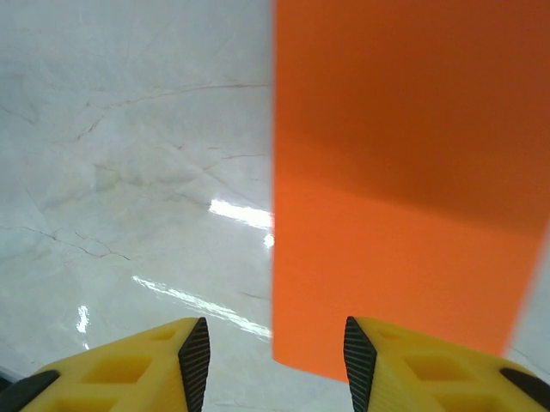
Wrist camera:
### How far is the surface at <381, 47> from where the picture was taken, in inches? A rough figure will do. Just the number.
4

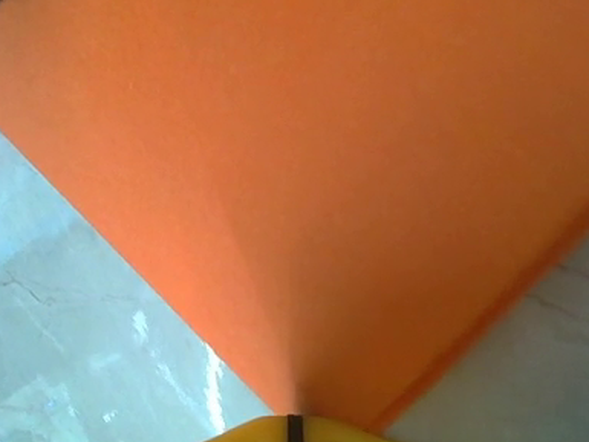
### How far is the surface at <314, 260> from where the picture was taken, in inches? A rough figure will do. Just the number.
3

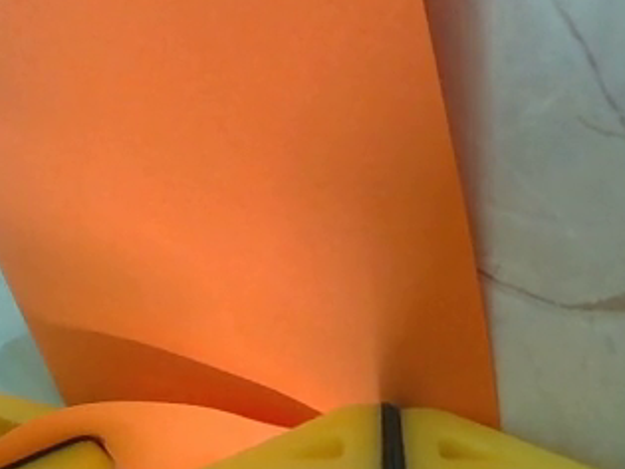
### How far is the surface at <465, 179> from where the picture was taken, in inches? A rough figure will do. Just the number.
3

